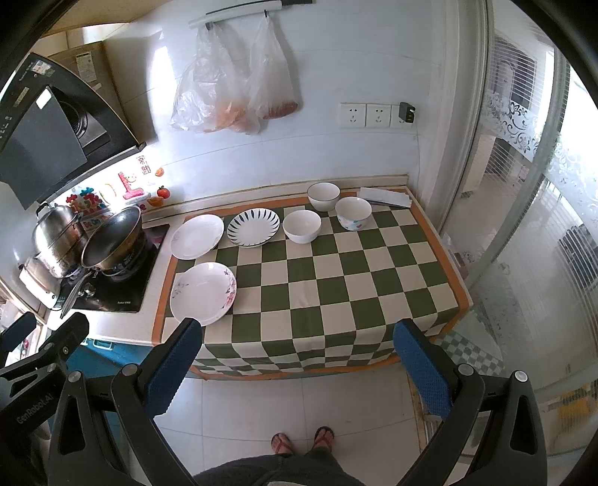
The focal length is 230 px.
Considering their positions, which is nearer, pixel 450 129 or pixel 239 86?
pixel 239 86

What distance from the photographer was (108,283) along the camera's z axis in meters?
0.67

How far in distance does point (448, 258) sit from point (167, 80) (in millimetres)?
1045

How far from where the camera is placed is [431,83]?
51.6cm

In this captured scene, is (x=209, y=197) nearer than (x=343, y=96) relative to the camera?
No

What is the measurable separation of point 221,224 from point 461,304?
0.80 meters

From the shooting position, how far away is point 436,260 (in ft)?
1.98

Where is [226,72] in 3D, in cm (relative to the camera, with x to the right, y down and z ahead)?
(-17.7, -45.5, 42.5)

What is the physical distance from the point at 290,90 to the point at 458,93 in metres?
0.52

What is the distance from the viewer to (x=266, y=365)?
0.63 m

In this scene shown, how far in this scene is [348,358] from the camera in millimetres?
640

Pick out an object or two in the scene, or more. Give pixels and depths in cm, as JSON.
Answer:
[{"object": "striped plate", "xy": [253, 227], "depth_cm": 76.6}, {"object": "flowered plate", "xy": [203, 294], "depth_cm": 61.0}, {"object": "patterned bowl", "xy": [353, 218], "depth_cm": 72.6}, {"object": "dark-rimmed bowl", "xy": [324, 196], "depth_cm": 79.4}, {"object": "plain white bowl", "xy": [302, 226], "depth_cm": 72.5}, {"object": "plain white plate", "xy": [196, 236], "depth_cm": 77.5}]

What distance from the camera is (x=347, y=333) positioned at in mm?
508

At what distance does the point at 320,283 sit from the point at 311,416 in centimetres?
86.5

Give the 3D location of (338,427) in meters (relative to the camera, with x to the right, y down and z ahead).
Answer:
(0.214, 0.907, 0.923)

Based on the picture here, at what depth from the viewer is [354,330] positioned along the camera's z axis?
1.669ft

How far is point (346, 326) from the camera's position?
1.696ft
